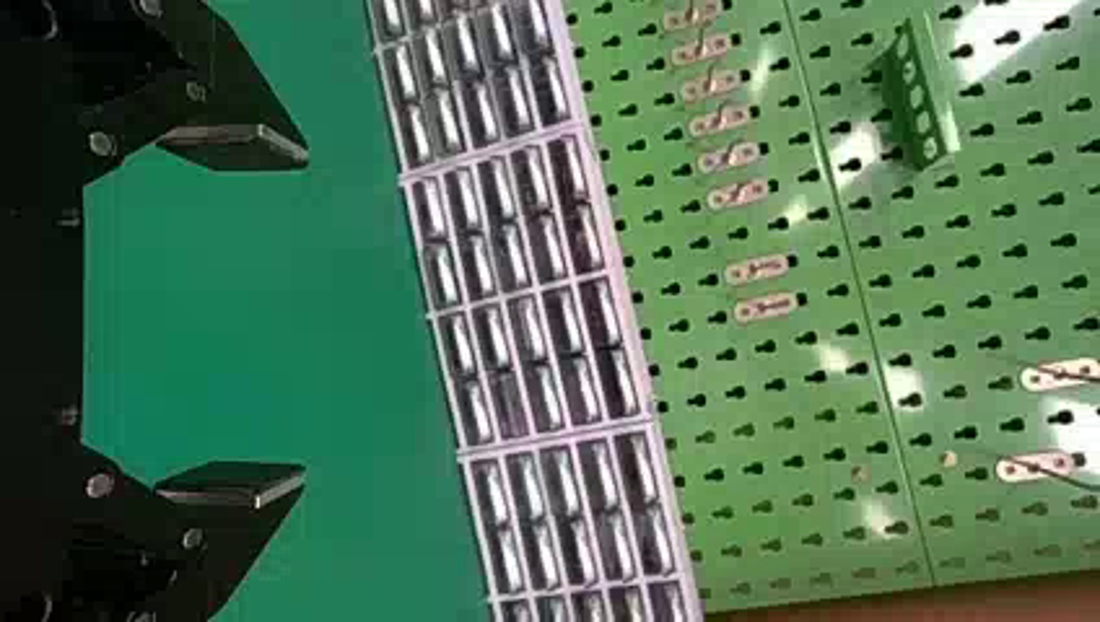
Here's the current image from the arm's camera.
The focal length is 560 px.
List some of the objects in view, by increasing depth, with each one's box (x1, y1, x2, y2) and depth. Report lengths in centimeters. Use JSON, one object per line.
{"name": "white grid tray", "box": [368, 0, 703, 622], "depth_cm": 61.0}
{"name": "green terminal block", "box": [877, 16, 960, 171], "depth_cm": 63.0}
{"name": "green perforated board", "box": [568, 0, 1100, 612], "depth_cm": 69.3}

